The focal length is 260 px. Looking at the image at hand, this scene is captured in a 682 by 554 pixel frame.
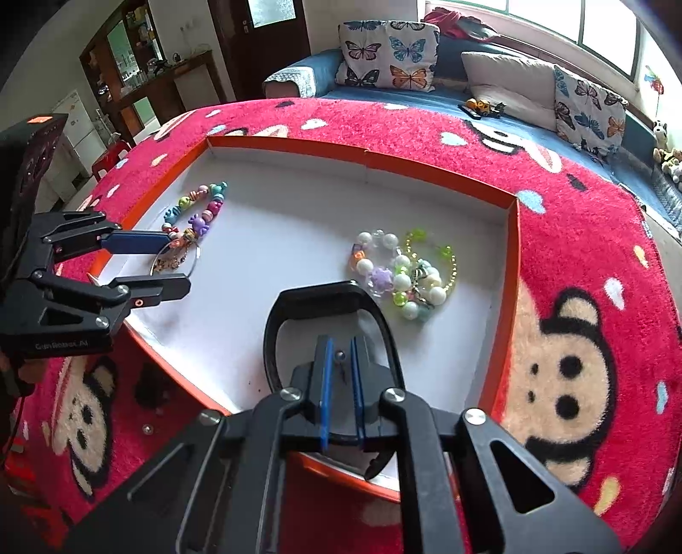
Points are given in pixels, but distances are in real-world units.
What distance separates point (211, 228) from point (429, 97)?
1.390 m

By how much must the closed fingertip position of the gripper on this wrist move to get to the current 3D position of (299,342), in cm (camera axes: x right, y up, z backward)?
(-2.5, 0.1, -1.0)

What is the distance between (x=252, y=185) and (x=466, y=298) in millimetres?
193

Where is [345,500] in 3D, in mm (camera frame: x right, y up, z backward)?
(2, -110, -95)

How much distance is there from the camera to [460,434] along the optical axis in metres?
0.061

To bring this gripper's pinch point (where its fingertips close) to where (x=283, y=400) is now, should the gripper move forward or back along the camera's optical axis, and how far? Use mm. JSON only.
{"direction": "back", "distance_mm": 56}

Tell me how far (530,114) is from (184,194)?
5.150 ft

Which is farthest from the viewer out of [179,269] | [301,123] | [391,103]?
[391,103]

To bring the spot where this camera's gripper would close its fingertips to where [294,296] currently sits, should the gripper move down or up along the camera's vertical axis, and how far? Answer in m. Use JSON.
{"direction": "up", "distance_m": 0.028}

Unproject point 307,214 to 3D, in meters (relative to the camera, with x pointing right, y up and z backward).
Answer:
(-0.025, 0.047, -0.186)

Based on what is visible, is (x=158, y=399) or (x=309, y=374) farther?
(x=158, y=399)

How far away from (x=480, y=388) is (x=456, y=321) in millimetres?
41

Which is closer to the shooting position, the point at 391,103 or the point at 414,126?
the point at 414,126

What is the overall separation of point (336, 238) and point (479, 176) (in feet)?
0.478

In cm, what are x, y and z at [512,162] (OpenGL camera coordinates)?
(18.0, 12.2, -21.2)

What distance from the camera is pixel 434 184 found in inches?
6.71

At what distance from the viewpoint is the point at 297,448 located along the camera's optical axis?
0.064 meters

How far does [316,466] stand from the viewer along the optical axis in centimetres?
8.5

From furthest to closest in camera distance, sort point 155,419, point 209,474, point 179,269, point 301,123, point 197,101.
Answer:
1. point 197,101
2. point 301,123
3. point 179,269
4. point 155,419
5. point 209,474

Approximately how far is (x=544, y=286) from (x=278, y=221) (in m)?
0.197

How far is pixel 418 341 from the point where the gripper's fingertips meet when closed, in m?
0.041

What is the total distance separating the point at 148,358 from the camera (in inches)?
5.47

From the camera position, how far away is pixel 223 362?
13.6 centimetres

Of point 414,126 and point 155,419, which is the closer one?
point 155,419

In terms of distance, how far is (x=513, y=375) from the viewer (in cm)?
11.8

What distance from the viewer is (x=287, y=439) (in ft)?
0.207

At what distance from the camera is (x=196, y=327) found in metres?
0.149
